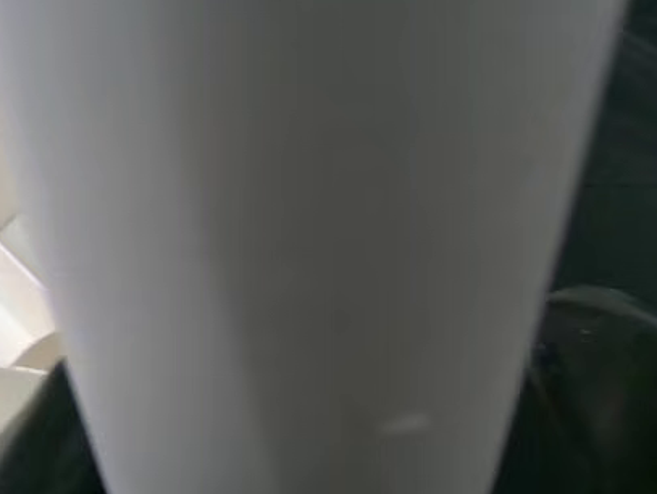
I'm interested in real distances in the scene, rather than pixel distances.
(1) Tell me the distance between the spot at (598,412) and the spot at (381,159).
Solution: ~4.5 cm
(2) what is distance of the spot at (381,159) to the camera
Solution: ~4.7 cm
(3) How long would a straight line from the spot at (485,78) to the spot at (168,49) be?
Solution: ~2.3 cm
(4) Looking at this photo, is the spot at (112,25) farther from the camera than the spot at (598,412)? (yes/no)
Solution: no
